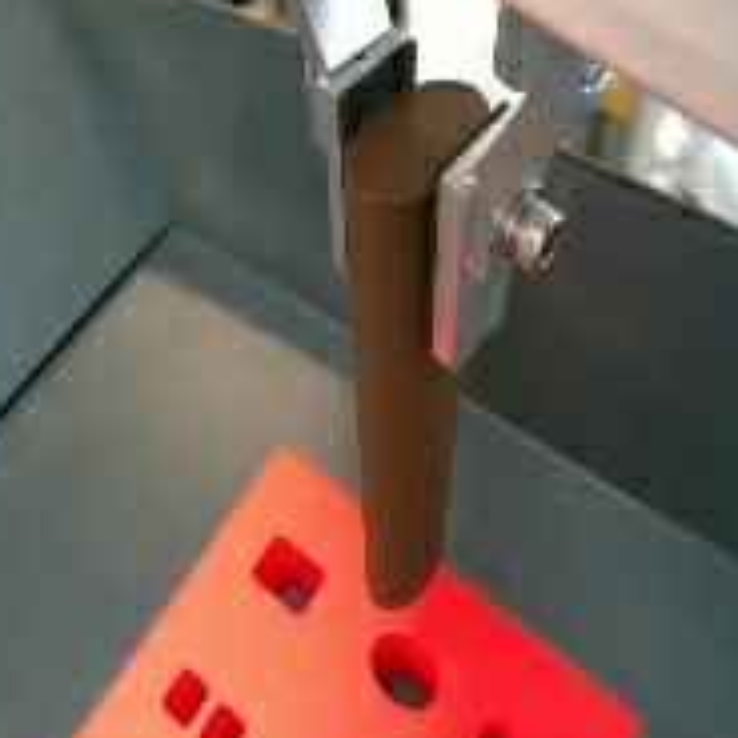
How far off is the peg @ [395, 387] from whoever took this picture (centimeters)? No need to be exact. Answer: Estimated at 15cm.
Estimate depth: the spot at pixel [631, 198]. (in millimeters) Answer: It's roughly 345mm from the lens.
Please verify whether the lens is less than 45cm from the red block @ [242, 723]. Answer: yes
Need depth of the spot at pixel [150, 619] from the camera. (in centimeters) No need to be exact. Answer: It's about 38cm away.
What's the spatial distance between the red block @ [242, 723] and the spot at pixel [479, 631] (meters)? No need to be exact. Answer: It comes to 0.13m.
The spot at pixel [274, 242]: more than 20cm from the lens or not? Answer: yes
